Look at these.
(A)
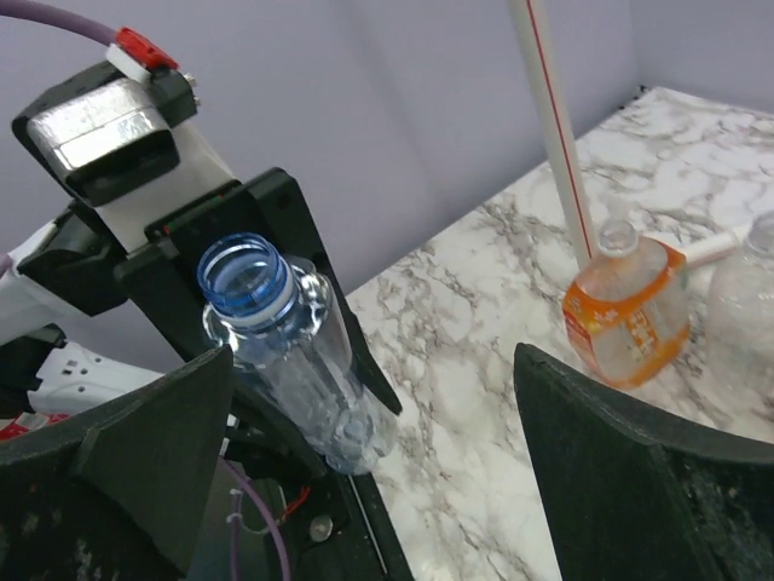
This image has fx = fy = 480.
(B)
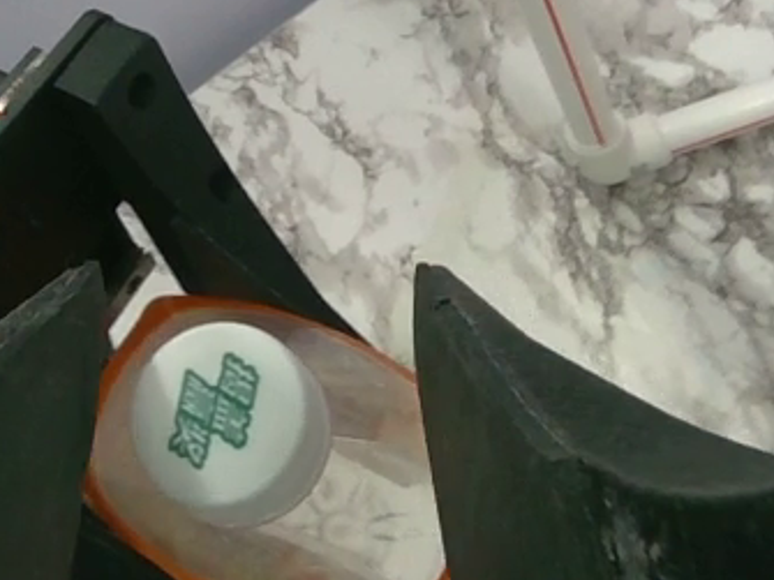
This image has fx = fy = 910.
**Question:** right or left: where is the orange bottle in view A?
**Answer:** right

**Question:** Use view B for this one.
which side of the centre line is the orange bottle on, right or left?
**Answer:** left

